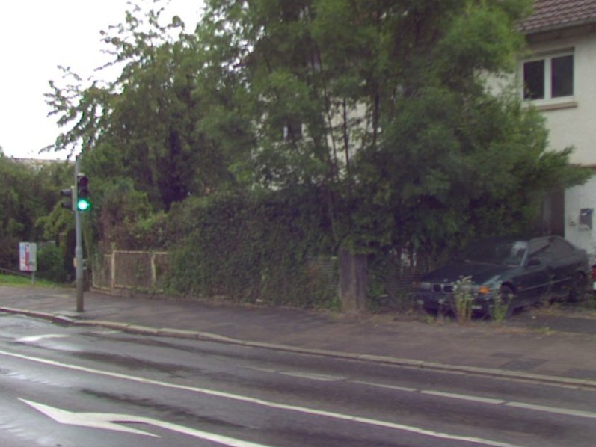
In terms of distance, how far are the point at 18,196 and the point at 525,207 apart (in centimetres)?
3418

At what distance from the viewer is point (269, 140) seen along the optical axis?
1493 centimetres

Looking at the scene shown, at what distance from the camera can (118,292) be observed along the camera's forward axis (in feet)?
69.1

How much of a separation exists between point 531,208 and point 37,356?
35.7 feet

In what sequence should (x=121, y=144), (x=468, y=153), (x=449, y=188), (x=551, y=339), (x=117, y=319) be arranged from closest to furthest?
1. (x=551, y=339)
2. (x=449, y=188)
3. (x=468, y=153)
4. (x=117, y=319)
5. (x=121, y=144)

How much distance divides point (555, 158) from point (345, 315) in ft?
18.1

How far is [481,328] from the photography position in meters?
12.6

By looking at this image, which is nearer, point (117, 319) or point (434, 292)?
point (434, 292)

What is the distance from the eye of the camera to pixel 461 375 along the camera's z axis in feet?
30.9

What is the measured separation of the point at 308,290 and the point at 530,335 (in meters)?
4.94

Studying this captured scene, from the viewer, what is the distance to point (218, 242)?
1756cm

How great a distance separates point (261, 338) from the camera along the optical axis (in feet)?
40.7

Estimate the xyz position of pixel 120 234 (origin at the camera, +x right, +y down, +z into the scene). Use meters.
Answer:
(-5.49, 0.33, 22.64)

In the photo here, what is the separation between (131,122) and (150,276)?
9.04 metres

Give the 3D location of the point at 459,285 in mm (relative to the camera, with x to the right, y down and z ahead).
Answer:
(2734, 1034, 12979)

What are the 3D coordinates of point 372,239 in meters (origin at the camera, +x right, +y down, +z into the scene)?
(1.40, 0.31, 14.49)

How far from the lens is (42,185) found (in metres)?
44.9

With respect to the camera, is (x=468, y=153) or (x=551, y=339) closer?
(x=551, y=339)

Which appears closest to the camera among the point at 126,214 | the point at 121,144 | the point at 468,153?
the point at 468,153

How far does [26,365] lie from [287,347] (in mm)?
3975

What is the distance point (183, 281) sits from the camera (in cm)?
1871

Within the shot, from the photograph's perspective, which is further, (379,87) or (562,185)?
(562,185)

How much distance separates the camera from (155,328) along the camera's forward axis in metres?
14.2
